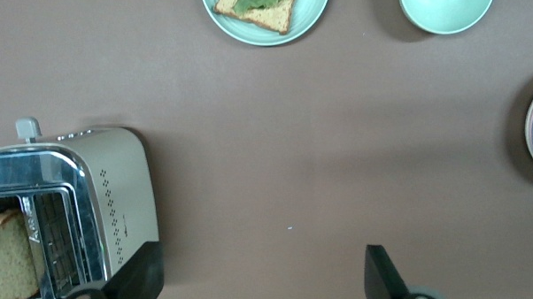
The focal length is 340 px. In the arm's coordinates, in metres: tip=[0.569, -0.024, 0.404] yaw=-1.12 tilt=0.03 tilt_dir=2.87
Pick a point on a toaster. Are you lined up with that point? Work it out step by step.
Toaster: pixel (80, 185)
Going straight down, the gripper lands at: (284, 144)
Offset right in the image ≈ -0.237 m
Offset up in the image ≈ -0.020 m
Image right, in the arm's axes = (cos(yaw), sin(yaw)) = (cos(-1.12), sin(-1.12)) = (0.436, -0.900)
Image up, in the arm's axes = (-sin(yaw), cos(yaw)) = (0.900, 0.436)
Move = offset right · image right + offset up · image up = -0.237 · (0.436, -0.900) + (-0.020) · (0.900, 0.436) = (-0.121, 0.205) m
New position = tip + move = (0.569, -0.024) + (-0.121, 0.205) = (0.448, 0.181) m
Distance to move = √((-0.121)² + 0.205²) = 0.238 m
Lined up (within 0.02 m)? 0.238 ≥ 0.02, so no
